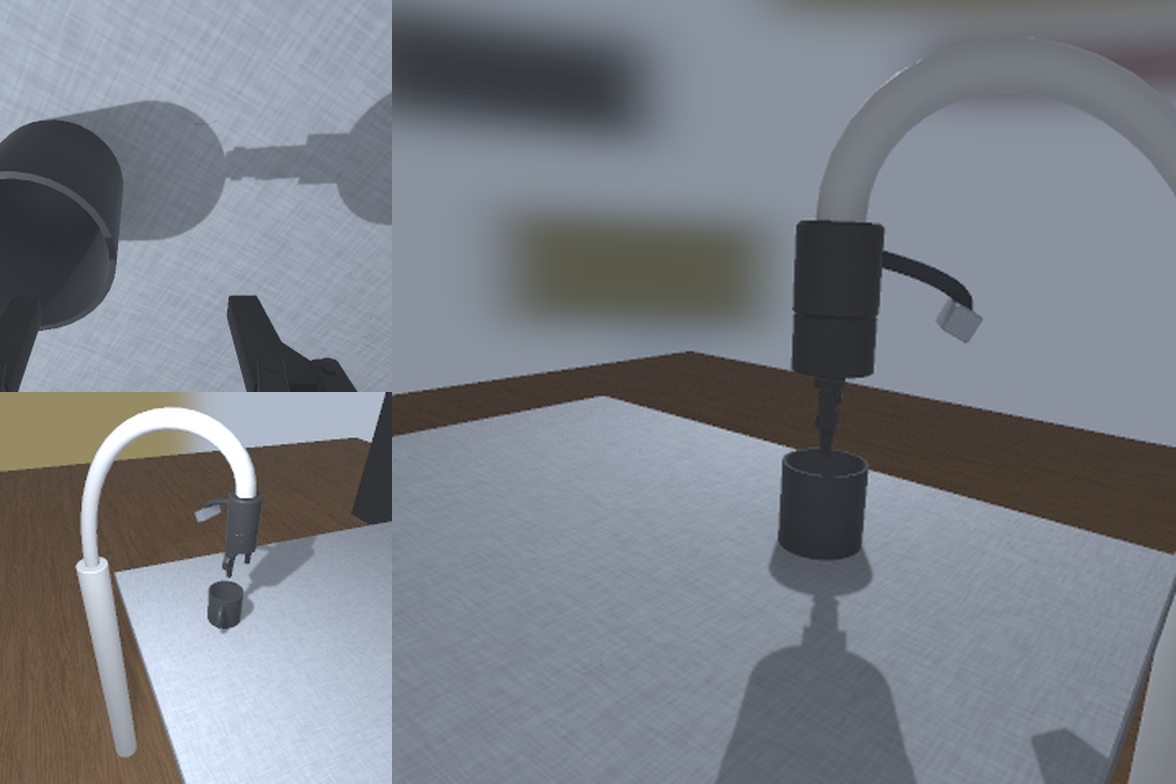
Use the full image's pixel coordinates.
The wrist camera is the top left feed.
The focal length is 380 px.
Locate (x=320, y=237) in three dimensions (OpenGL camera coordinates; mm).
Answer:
(81, -28, -267)

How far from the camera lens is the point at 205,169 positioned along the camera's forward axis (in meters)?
0.235

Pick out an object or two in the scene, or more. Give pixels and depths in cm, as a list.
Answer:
- mug [29, 226]: 23.0 cm

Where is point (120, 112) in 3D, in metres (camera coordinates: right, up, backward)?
(-0.044, 0.048, -0.212)

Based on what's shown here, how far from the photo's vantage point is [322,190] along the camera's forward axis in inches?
9.92

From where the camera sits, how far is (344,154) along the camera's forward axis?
244 millimetres

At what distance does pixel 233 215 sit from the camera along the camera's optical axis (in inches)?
9.90

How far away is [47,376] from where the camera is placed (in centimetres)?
29.4

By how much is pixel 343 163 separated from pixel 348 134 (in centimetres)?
1.8

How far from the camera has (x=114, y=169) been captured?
20.7cm

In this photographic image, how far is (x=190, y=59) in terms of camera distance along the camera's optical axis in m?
0.206

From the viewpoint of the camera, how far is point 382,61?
0.729ft
